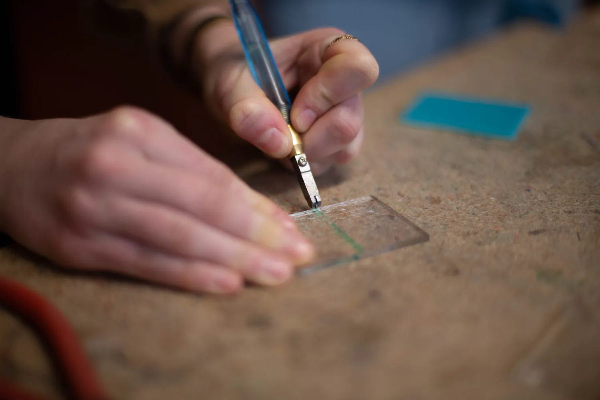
Can you tell me which is farther away, the turquoise glass rectangle near (467, 116) or the clear glass sheet near (355, 231)?
the turquoise glass rectangle
what's the real distance the turquoise glass rectangle near (467, 116) to the clear glass sheet near (355, 231)
158 millimetres
From the image, estimate how long the turquoise glass rectangle near (467, 116) really is.
72 millimetres
